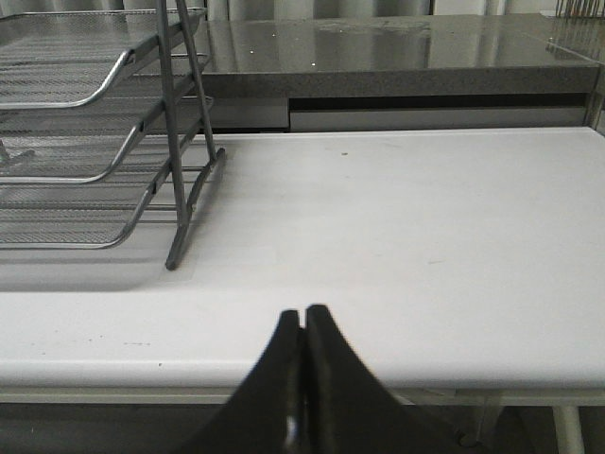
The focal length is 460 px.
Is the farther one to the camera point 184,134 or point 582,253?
point 184,134

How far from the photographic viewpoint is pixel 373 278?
42.1 centimetres

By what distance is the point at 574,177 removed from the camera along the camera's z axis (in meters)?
0.585

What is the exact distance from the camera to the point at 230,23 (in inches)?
45.67

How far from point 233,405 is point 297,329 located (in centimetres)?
2.8

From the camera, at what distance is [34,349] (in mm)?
358

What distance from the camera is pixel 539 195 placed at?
0.548 m

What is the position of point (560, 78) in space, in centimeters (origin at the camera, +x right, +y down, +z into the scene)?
(38.0, -20.0, 68.5)

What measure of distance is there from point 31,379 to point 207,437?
0.348m

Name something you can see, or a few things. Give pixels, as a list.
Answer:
- rack [85,142]

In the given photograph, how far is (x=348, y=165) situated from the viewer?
632mm

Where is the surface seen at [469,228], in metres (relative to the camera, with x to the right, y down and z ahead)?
(0.177, 0.013, 0.488)

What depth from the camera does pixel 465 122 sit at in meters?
0.733

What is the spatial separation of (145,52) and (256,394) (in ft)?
1.256

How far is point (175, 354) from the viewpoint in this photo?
350mm

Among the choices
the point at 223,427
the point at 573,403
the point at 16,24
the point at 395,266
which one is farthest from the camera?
the point at 16,24

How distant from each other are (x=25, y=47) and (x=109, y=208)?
235 millimetres

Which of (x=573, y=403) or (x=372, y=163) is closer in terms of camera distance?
(x=573, y=403)
